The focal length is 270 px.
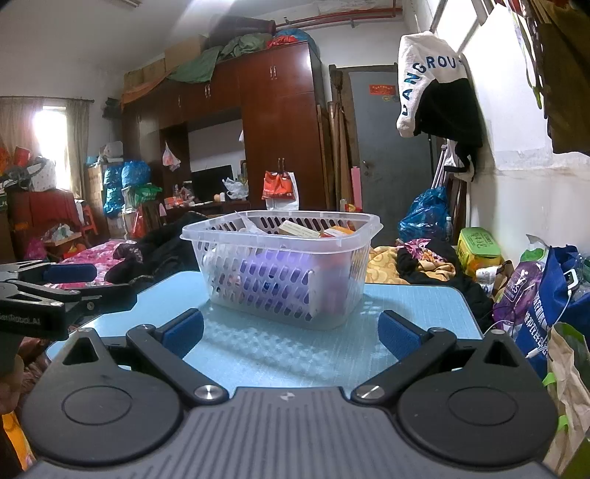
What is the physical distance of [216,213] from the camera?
2.980 m

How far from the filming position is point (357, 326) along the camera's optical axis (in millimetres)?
353

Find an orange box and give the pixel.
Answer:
(337, 231)

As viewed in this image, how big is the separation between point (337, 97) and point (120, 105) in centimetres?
309.1

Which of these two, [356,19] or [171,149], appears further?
[171,149]

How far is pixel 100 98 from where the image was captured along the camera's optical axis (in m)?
2.952

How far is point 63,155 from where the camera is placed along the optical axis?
254.9 centimetres

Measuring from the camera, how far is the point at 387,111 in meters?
2.433

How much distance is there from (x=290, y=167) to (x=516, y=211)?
2.074m

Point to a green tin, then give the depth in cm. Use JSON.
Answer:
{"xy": [477, 250], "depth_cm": 100.3}

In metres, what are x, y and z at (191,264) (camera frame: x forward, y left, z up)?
(1.342, 0.508, -0.091)

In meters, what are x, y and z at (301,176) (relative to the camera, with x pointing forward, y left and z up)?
(2.572, -0.089, 0.672)

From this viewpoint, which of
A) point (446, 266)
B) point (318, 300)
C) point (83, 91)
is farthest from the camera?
point (83, 91)

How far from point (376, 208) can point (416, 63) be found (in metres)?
1.778

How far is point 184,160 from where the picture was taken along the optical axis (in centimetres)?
335.2

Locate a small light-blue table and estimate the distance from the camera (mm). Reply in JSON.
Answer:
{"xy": [287, 350], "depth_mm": 317}

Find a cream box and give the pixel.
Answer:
(299, 229)

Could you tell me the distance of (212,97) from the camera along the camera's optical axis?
2.612m

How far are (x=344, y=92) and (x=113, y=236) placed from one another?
3.269 metres

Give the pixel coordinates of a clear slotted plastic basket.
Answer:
(283, 265)

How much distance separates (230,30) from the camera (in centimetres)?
238.9

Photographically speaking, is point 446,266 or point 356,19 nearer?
point 446,266
